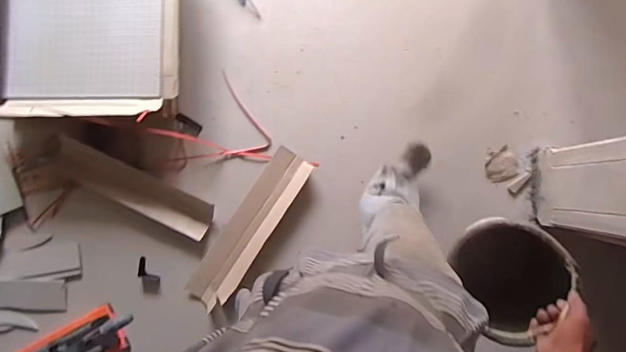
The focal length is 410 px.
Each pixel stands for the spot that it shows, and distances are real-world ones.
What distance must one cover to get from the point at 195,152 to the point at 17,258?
0.743 m

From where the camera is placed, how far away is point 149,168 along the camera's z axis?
4.564 feet

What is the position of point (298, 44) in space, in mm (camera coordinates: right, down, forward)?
(-50, -448, 1411)

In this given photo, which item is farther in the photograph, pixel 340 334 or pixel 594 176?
pixel 594 176

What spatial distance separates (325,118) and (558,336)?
919mm

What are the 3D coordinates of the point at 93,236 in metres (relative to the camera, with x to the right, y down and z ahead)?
(-0.768, 0.212, 1.445)

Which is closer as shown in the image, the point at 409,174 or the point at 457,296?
the point at 457,296

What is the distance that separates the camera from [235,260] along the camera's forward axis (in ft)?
4.606

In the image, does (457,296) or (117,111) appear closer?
(457,296)

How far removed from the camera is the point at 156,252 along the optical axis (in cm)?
141.6

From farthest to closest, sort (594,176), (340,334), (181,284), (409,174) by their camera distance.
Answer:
(181,284) > (409,174) > (594,176) > (340,334)

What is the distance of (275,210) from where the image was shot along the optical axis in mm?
1389

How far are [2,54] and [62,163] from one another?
378mm

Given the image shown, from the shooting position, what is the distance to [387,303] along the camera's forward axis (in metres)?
0.460

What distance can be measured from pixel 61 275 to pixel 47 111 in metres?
0.586

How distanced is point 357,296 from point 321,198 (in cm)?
91.5

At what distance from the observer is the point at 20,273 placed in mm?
1453

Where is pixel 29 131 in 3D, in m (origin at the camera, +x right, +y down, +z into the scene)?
(-0.951, -0.150, 1.383)

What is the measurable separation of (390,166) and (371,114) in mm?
194

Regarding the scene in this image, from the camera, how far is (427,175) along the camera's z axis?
1.324m

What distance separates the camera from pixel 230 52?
1383mm

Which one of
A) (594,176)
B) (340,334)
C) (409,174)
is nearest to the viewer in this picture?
(340,334)

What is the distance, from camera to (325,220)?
138.3cm
